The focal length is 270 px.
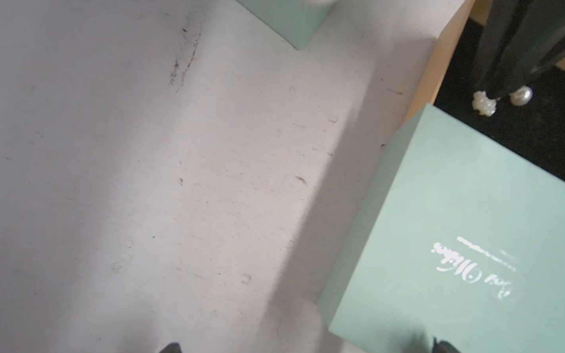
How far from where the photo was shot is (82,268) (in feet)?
0.391

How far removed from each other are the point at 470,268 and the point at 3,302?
19.4 centimetres

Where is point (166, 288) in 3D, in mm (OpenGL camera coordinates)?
(-53, -49, -120)

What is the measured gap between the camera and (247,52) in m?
0.137

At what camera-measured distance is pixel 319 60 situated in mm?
139

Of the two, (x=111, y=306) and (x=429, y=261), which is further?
(x=111, y=306)

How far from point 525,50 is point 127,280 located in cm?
17.6

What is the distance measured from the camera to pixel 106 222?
12.3cm

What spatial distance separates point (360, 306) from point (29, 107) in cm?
16.7

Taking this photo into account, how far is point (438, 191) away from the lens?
0.099 m

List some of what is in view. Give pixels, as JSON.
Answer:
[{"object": "round earring", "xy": [522, 94]}]

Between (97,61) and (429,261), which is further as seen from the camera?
(97,61)

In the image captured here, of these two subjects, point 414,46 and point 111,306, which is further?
point 414,46

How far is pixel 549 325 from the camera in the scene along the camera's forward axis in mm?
93

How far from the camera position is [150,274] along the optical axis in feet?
0.396

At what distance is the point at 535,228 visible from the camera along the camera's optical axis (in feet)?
0.323

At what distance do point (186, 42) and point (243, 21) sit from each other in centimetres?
3.0

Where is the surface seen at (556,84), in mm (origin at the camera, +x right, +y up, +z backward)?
(133, 42, -129)
